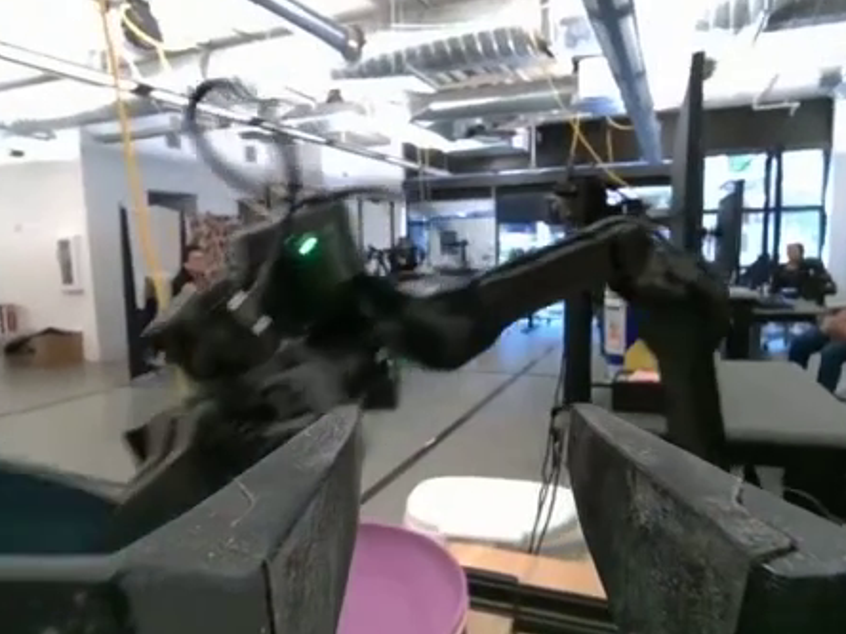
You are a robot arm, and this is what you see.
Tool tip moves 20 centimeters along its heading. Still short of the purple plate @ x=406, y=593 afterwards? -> Yes.
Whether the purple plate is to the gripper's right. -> No.
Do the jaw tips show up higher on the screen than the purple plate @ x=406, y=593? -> Yes.
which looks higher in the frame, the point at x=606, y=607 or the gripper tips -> The gripper tips.
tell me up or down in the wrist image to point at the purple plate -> down
